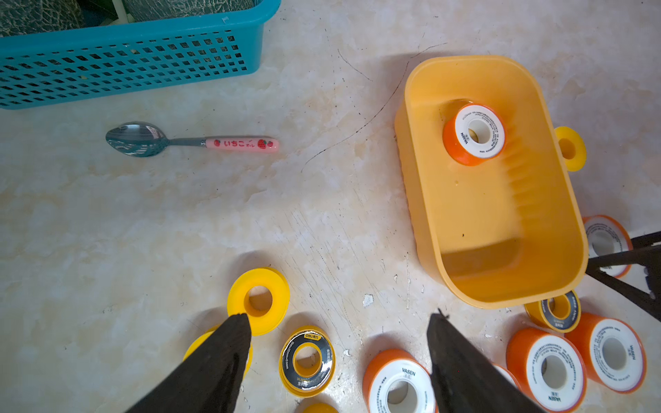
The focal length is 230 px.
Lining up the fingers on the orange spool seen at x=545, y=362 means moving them 0.227 m right and 0.169 m down.
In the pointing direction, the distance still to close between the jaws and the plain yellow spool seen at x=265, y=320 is 0.085 m.
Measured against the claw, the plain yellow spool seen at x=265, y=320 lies left.
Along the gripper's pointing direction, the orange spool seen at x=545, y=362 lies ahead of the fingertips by 0.084 m.
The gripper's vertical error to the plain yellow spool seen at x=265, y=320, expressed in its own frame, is 0.107 m down.
